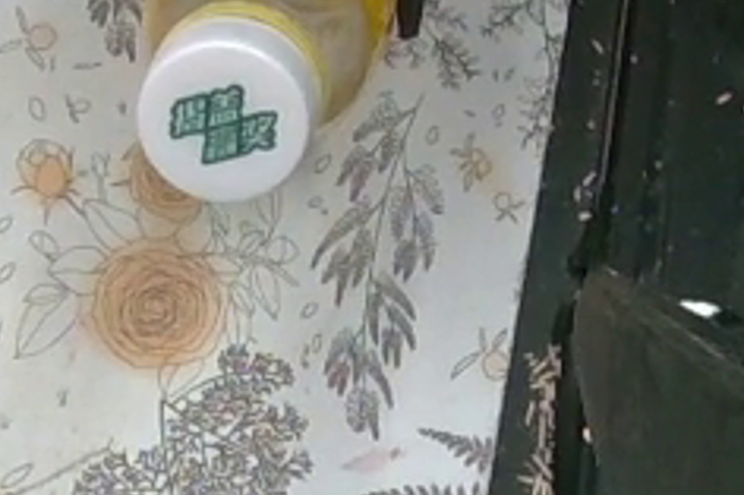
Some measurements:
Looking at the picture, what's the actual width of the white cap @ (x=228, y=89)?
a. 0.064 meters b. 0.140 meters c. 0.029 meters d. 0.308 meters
c.
